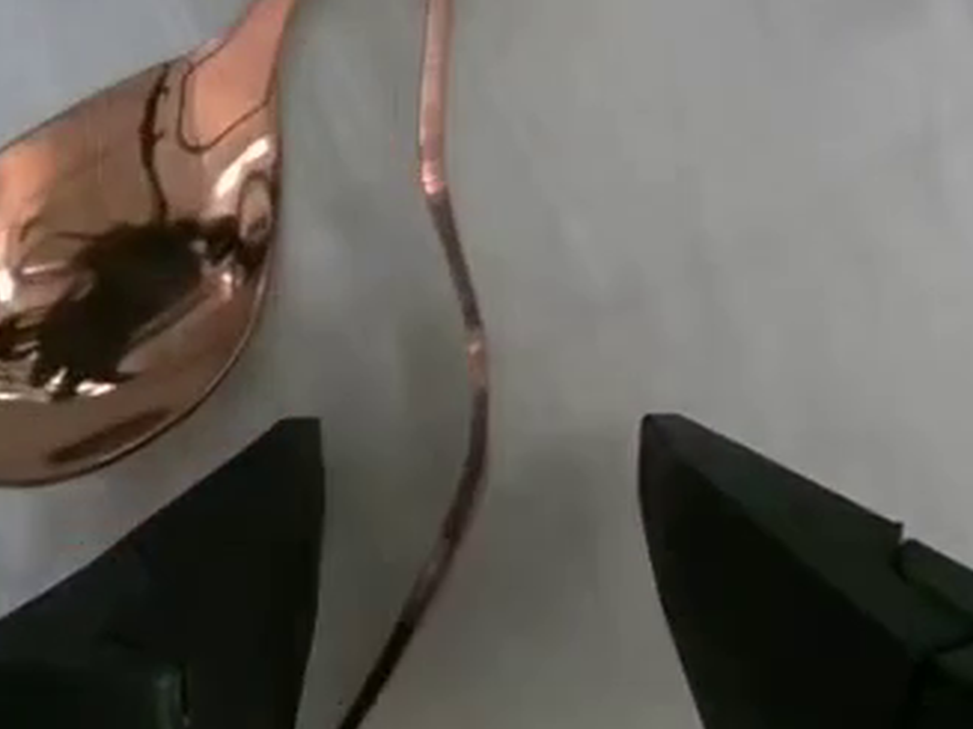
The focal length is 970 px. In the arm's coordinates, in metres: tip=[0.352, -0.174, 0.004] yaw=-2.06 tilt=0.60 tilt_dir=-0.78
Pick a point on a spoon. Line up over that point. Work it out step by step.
Spoon: at (81, 313)
Going straight down, the gripper lands at: (468, 469)
Offset right in the image ≈ -0.044 m
Offset up in the image ≈ 0.015 m
Image right, in the arm's axes = (cos(yaw), sin(yaw)) = (cos(-2.06), sin(-2.06)) = (-0.470, -0.883)
Image up, in the arm's axes = (-sin(yaw), cos(yaw)) = (0.883, -0.470)
Move = offset right × image right + offset up × image up = -0.044 × (-0.470, -0.883) + 0.015 × (0.883, -0.470) = (0.034, 0.032) m
Target = tip + move = (0.352, -0.174) + (0.034, 0.032) = (0.386, -0.142) m
Distance to move = √(0.034² + 0.032²) = 0.047 m
Lined up before the move (within 0.02 m)? 0.047 ≥ 0.02, so no
